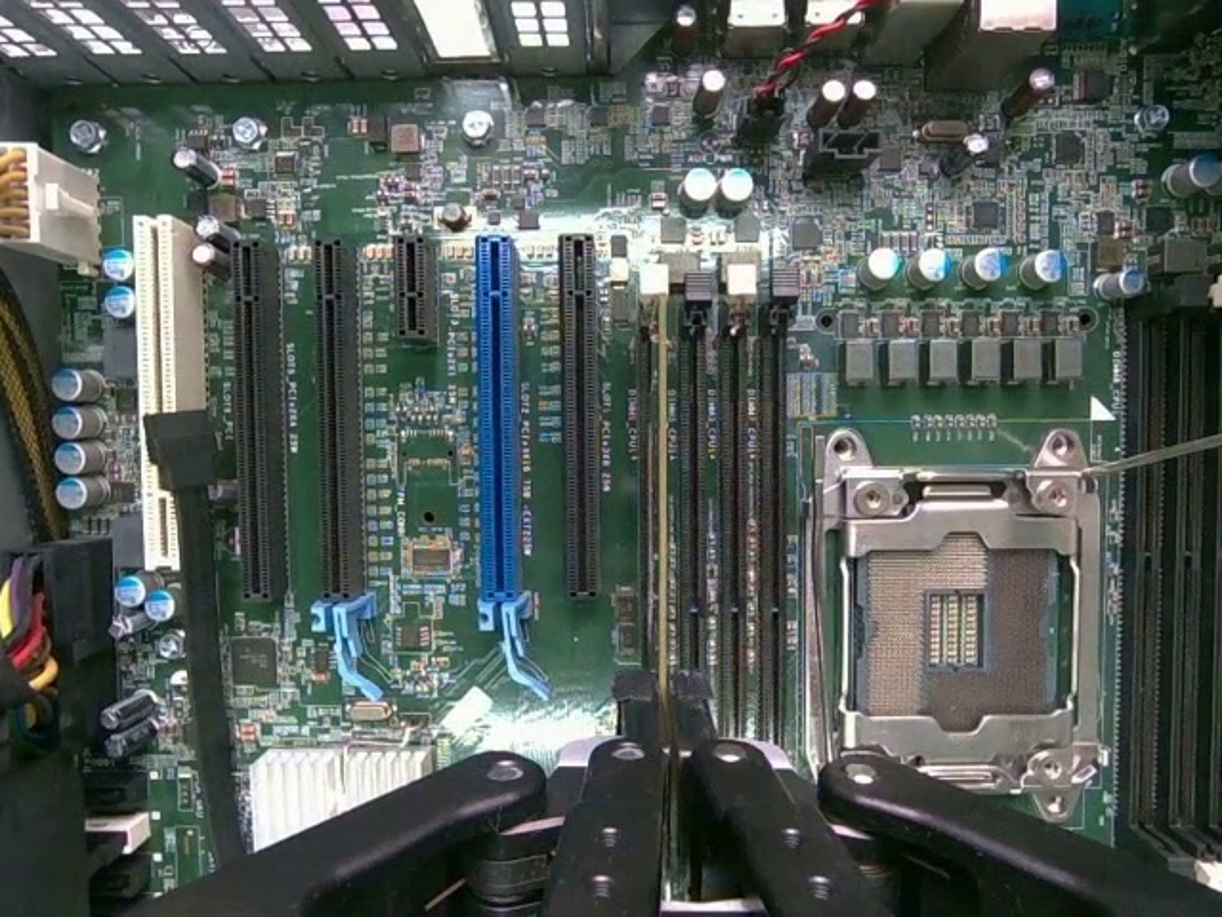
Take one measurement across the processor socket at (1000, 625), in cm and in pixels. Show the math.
Physical span ≈ 6.8 cm
Edges: (839, 625), (1100, 625)
Span in pixels = 1100 − 839 = 261 px
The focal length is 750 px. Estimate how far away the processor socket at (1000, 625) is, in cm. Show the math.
Distance from the camera = focal length × physical span / span in pixels = 750 × 6.8 / 261 = 19.5 cm
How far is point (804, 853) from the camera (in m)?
0.080
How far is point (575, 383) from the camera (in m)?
0.191
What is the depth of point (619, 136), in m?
0.191
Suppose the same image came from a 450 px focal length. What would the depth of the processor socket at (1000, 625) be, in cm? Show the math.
Distance from the camera = focal length × physical span / span in pixels = 450 × 6.8 / 261 = 11.7 cm
